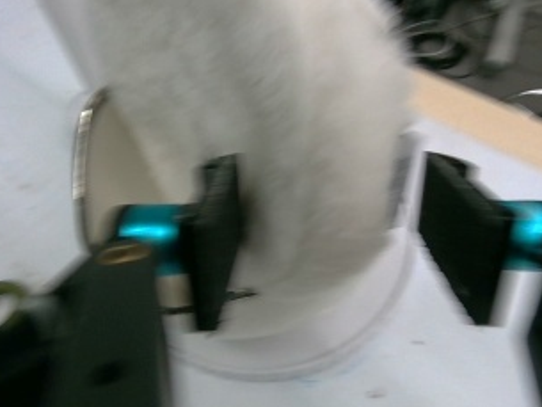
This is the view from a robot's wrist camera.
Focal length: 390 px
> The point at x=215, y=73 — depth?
Its depth is about 0.109 metres.
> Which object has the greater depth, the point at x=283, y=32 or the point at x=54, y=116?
Looks like the point at x=54, y=116.
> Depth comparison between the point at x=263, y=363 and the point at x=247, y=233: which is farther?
the point at x=263, y=363
